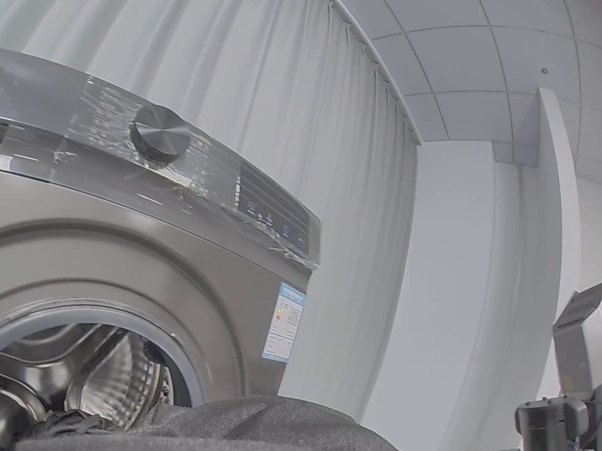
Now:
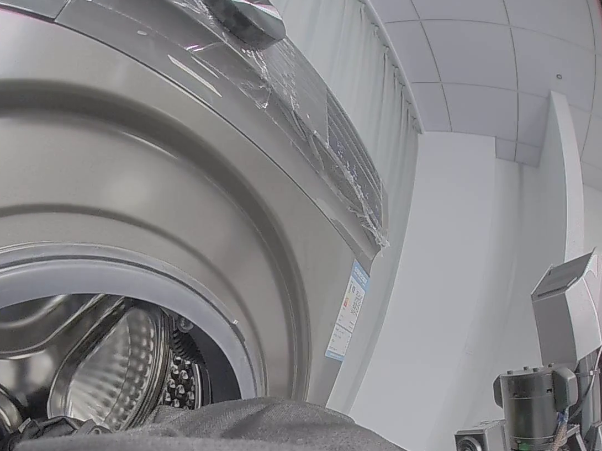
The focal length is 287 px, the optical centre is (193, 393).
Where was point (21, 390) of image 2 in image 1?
[46, 391]
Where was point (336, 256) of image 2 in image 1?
[259, 284]
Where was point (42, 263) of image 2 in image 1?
[57, 310]
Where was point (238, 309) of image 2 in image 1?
[178, 328]
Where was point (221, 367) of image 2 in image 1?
[172, 366]
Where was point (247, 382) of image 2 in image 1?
[191, 376]
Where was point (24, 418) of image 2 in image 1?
[47, 411]
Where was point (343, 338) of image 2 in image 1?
[282, 344]
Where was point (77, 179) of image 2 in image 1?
[72, 266]
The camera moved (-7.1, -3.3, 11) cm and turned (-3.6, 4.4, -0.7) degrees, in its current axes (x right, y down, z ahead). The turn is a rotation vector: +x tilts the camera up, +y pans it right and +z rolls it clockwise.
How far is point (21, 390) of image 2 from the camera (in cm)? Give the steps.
In image 1: (46, 391)
Lens distortion: too large to triangulate
Estimated depth ~ 36.8 cm
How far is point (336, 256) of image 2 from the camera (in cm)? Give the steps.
In image 1: (259, 284)
Lens distortion: too large to triangulate
Estimated depth ~ 23.1 cm
